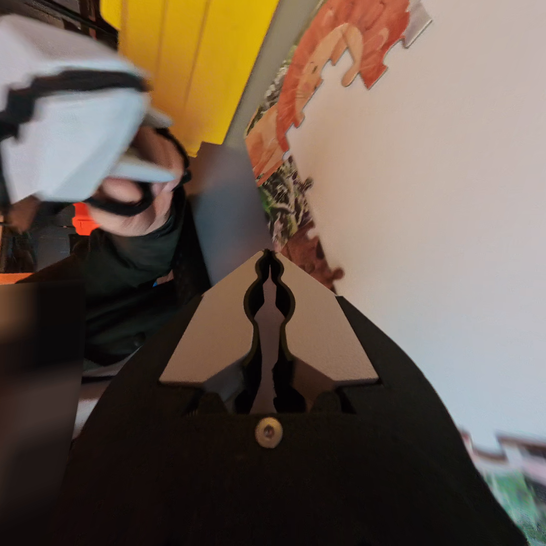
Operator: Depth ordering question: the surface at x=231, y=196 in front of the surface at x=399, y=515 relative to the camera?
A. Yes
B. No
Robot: B
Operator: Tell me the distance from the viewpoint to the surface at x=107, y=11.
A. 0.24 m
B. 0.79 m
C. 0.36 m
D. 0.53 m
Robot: A
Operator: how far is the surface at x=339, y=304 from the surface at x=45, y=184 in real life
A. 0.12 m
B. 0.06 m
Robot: A
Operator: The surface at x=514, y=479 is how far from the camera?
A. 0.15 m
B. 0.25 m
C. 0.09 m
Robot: C
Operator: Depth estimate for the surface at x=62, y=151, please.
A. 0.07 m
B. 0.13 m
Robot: A
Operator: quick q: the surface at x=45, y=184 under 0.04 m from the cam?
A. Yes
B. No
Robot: B
